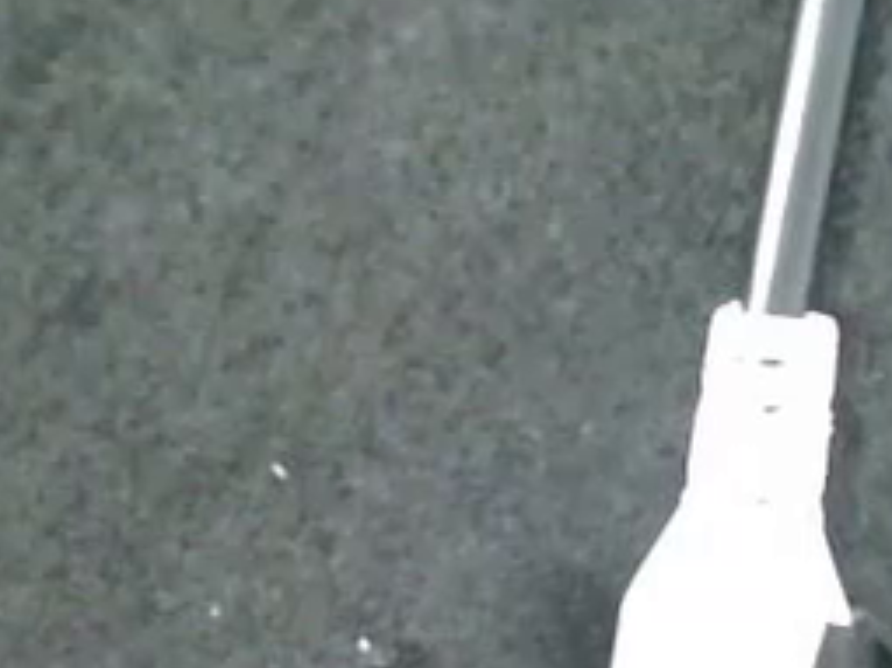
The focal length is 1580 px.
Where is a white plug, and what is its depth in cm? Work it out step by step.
Location: (729, 610)
Edge pixels: (626, 590), (817, 646)
Apparent size = √((817 − 626)² + (646 − 590)²) = 199 px
Physical size ≈ 1.5 cm
Distance from the camera = focal length × physical size ÷ apparent size = 1580 × 1.5 ÷ 199 = 11.9 cm
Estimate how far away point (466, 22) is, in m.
0.115
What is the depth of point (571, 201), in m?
0.119
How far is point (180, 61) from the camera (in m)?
0.115
